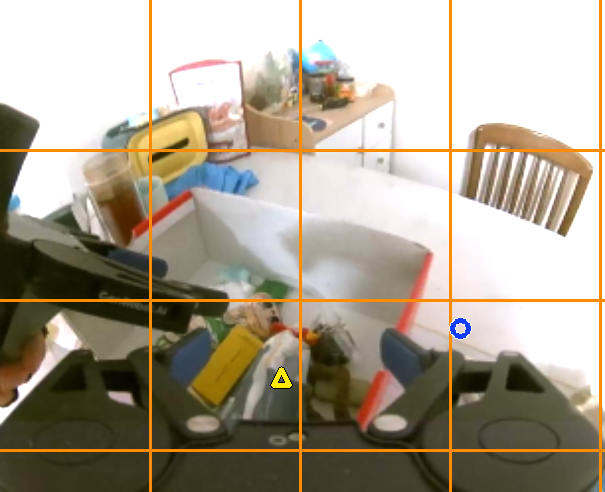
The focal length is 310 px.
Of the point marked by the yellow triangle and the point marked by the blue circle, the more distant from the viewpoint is the point marked by the blue circle.
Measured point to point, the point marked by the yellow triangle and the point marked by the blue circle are two hundred six millimetres apart.
